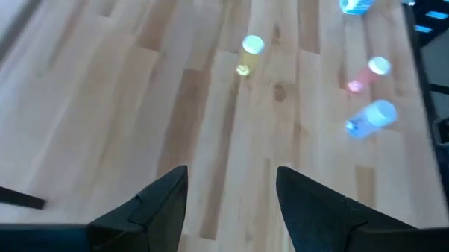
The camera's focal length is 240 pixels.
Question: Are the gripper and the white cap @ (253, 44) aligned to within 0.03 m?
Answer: No.

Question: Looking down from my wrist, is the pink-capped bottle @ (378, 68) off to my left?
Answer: No.

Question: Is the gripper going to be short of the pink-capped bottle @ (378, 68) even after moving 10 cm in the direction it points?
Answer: Yes.

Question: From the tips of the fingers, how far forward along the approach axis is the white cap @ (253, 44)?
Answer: 248 mm.

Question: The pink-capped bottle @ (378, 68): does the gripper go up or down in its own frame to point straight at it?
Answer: Up.

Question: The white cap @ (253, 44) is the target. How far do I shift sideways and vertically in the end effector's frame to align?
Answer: 41 mm right, 61 mm up.

